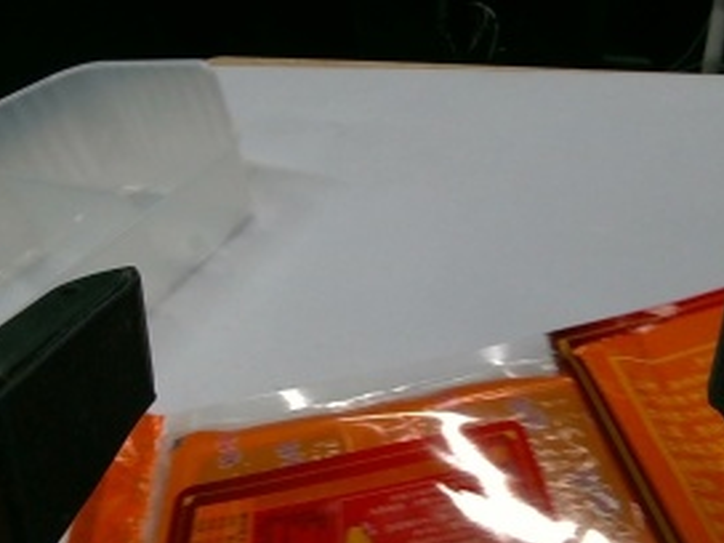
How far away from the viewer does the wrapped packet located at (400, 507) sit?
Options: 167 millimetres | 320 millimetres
167 millimetres
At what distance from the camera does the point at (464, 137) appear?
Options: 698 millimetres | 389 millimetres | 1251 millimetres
389 millimetres
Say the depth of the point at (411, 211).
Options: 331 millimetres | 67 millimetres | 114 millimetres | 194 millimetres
331 millimetres
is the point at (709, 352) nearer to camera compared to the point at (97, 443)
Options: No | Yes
No
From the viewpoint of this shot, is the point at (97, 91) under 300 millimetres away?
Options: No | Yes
No
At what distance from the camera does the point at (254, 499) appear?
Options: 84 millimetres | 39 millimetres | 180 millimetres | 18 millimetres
180 millimetres
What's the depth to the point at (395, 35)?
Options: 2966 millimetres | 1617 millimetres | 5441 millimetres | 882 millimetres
1617 millimetres
